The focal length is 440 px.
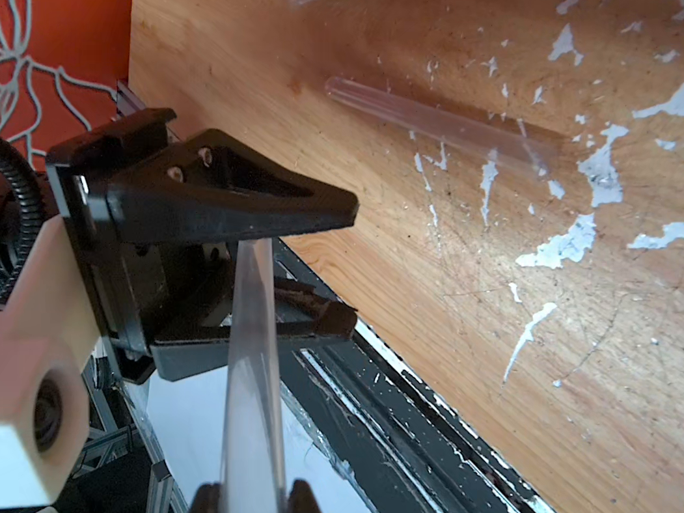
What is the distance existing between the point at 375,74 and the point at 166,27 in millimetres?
319

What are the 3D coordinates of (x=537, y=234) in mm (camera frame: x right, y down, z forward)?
(92, -10, 240)

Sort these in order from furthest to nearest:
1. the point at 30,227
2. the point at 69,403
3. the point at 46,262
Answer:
the point at 30,227
the point at 46,262
the point at 69,403

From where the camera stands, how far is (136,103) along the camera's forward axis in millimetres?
564

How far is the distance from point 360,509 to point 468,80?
0.305 meters

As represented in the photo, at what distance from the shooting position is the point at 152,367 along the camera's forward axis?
18.0cm

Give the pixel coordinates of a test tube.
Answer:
(254, 362)

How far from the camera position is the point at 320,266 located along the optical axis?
13.93 inches

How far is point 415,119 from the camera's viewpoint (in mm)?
274

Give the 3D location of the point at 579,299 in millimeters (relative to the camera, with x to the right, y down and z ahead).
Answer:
(107, 19, 232)

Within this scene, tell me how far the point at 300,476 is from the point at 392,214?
26.1 cm

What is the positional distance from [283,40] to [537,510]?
334 millimetres

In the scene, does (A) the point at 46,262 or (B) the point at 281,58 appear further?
(B) the point at 281,58

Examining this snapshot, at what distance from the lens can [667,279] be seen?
0.209 m

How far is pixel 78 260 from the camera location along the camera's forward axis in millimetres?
152

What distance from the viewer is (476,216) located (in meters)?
0.259

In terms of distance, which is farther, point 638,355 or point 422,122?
point 422,122

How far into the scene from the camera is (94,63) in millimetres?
567
